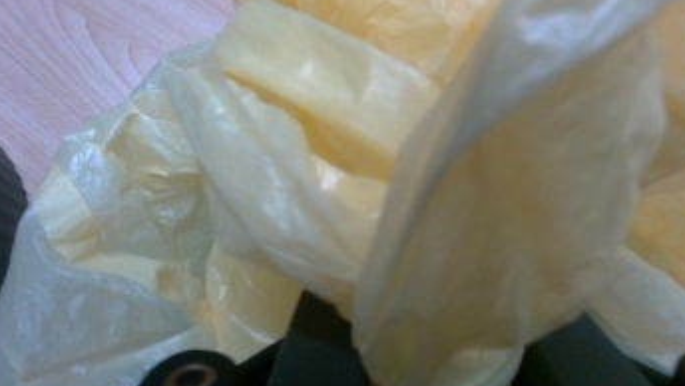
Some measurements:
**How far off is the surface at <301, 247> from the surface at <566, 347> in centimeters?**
4.4

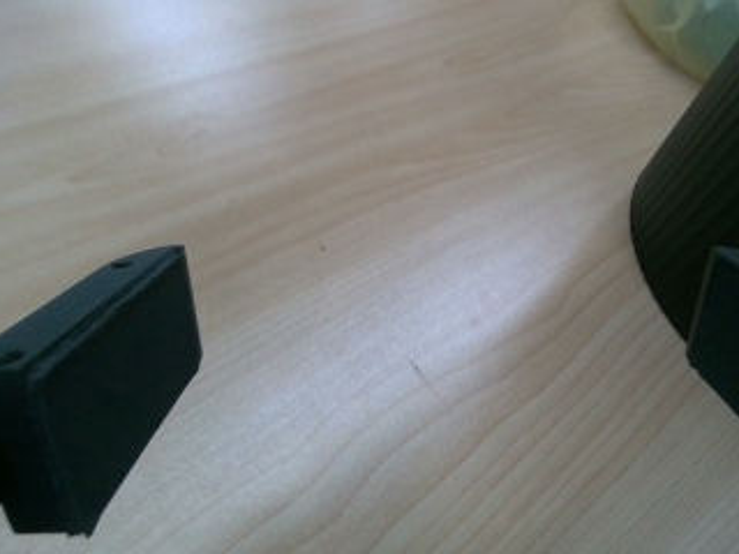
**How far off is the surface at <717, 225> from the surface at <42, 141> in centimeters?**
30.7

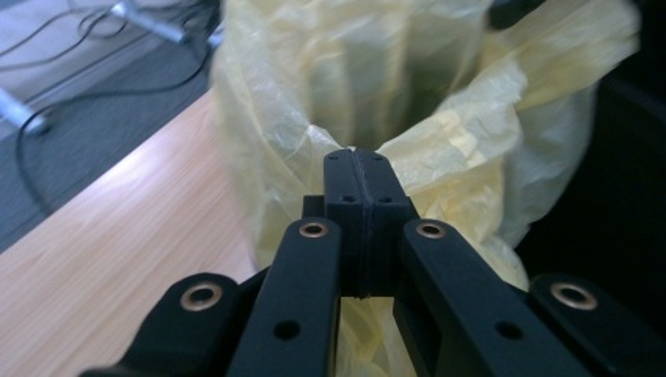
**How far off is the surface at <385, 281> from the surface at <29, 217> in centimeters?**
144.1

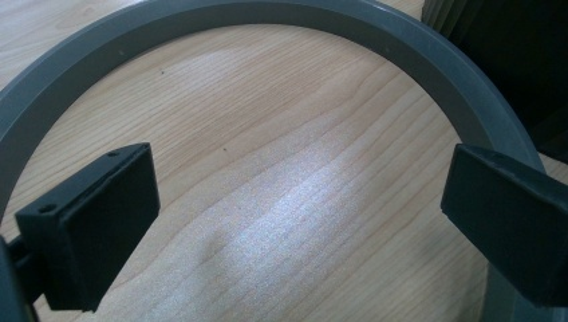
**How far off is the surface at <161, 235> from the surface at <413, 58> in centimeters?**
15.8

